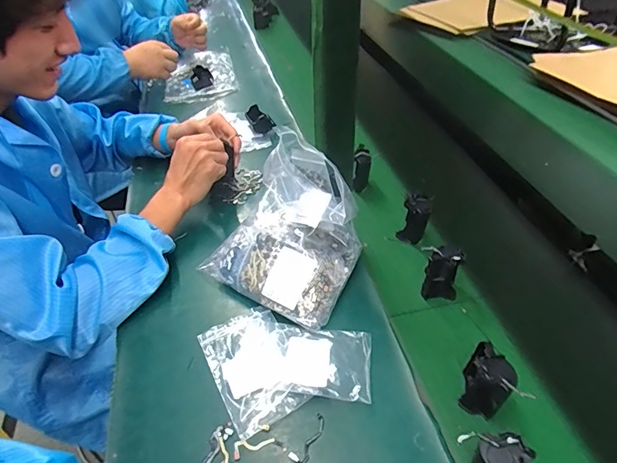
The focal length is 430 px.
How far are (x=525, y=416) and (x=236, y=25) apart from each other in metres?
1.40

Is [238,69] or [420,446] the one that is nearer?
[420,446]

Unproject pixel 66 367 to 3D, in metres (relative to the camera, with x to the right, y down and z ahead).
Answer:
(-0.422, 0.237, 0.723)

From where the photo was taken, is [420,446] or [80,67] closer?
[420,446]

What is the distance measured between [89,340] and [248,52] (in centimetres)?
96.1

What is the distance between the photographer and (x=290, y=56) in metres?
1.20

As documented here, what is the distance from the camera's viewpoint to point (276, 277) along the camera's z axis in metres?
0.55

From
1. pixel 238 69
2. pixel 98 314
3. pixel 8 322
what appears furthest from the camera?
pixel 238 69

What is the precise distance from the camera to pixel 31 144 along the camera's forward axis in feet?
1.97

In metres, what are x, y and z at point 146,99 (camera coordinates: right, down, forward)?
(-0.420, -0.340, 1.083)

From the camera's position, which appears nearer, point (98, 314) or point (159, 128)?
point (98, 314)

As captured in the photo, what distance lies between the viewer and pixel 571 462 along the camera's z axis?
0.42 meters

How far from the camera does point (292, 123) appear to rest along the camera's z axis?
932 mm

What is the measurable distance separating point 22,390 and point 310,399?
50.5 centimetres

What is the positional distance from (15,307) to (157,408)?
20.9 centimetres

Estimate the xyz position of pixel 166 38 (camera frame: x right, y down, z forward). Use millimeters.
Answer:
(-410, -554, 1211)

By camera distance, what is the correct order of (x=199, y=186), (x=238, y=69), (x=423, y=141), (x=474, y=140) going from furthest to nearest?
(x=238, y=69) > (x=423, y=141) > (x=474, y=140) > (x=199, y=186)

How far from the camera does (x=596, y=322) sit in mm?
599

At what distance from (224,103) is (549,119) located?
2.510ft

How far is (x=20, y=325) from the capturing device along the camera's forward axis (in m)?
0.49

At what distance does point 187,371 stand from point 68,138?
60.3 centimetres

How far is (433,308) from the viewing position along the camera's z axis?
567 millimetres

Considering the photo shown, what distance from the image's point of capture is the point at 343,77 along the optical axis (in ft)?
1.59
